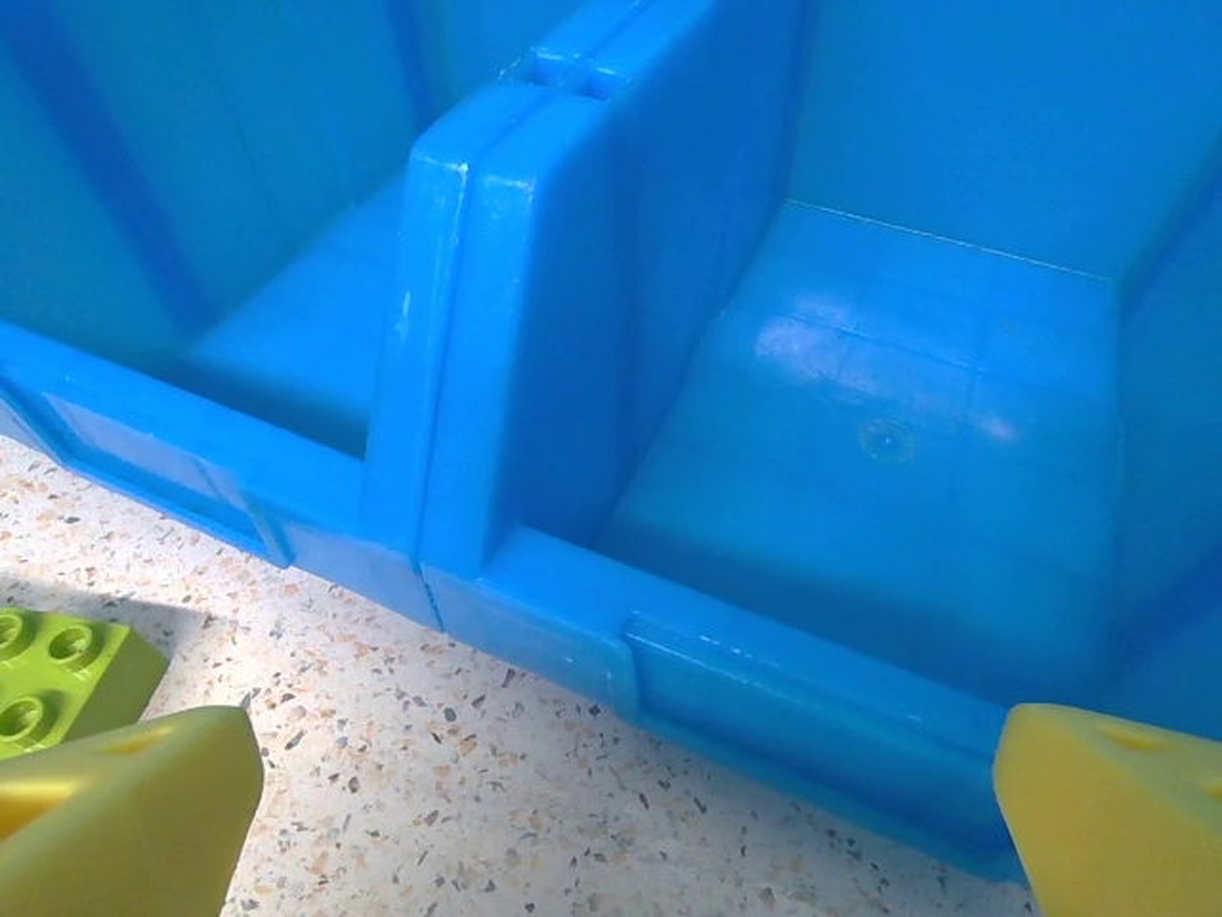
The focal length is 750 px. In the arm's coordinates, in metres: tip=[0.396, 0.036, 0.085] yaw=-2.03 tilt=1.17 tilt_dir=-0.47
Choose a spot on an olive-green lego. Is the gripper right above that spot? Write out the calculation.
Olive-green lego: at (79, 677)
Spot straight below the gripper: (614, 879)
Error right in the picture ≈ -0.113 m
Error up in the picture ≈ 0.033 m
Picture right, in the arm's axes = (cos(yaw), sin(yaw)) = (cos(-2.03), sin(-2.03)) = (-0.443, -0.896)
Picture up, in the arm's axes = (-sin(yaw), cos(yaw)) = (0.896, -0.443)
Move = error right * picture right + error up * picture up = -0.113 * (-0.443, -0.896) + 0.033 * (0.896, -0.443) = (0.080, 0.087) m
Goal = tip + move = (0.396, 0.036) + (0.080, 0.087) = (0.476, 0.123) m
Distance to move = sqrt(0.080^2 + 0.087^2) = 0.118 m
Lined up (within 0.02 m)? 0.118 >= 0.02, so no
